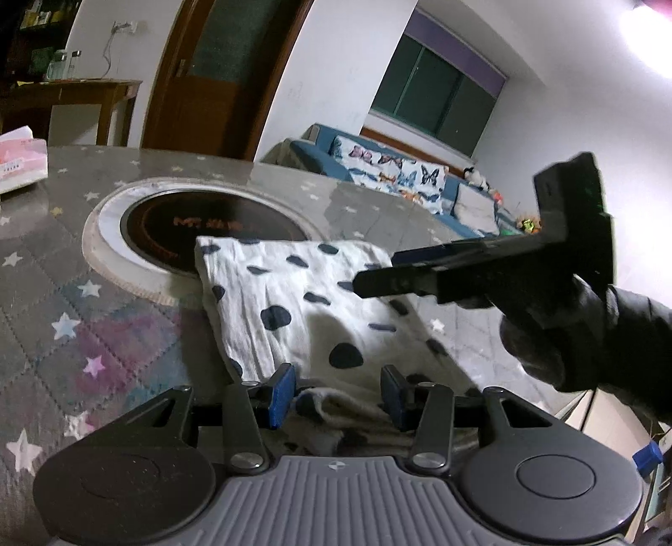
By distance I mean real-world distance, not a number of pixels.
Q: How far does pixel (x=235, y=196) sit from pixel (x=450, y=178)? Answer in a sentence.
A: The 3D distance between pixel (x=450, y=178) and pixel (x=235, y=196) comes to 277.2 cm.
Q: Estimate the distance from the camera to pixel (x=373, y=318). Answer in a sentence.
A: From where the picture was taken, pixel (x=373, y=318) is about 24.0 cm away.
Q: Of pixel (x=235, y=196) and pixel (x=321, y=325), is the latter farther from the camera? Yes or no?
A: no
